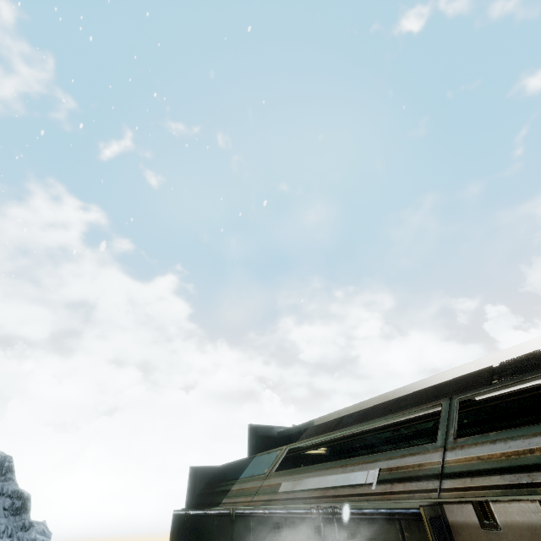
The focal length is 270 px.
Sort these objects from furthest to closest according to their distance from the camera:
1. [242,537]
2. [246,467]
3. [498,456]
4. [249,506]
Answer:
[246,467]
[249,506]
[242,537]
[498,456]

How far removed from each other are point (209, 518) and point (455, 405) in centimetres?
495

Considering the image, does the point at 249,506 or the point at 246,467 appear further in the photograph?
the point at 246,467

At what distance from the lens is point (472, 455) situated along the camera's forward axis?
2424 mm

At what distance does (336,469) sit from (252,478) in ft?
8.61

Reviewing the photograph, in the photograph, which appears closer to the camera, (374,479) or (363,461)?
(374,479)

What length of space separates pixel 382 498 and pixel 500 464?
1.17m

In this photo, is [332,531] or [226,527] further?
[226,527]

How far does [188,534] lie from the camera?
18.5 feet

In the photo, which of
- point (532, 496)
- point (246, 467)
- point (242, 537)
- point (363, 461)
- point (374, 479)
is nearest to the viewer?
point (532, 496)

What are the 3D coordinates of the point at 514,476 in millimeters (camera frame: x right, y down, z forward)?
(1837, 1550, 2037)

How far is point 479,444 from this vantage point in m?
2.47

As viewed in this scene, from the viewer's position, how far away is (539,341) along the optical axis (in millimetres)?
4180

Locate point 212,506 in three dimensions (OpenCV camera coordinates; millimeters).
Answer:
(-1221, 4981, 5703)

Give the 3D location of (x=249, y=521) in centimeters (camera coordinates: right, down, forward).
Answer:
(-31, 372, 402)

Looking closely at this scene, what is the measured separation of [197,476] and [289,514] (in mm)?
5276

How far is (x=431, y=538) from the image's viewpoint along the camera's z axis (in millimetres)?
2072

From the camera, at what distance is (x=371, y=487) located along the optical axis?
2967mm

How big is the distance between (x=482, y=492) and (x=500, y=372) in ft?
8.91

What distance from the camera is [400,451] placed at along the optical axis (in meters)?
3.11

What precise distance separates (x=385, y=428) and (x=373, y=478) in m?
1.68

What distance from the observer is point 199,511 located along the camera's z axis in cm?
551

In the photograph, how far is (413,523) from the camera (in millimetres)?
2178
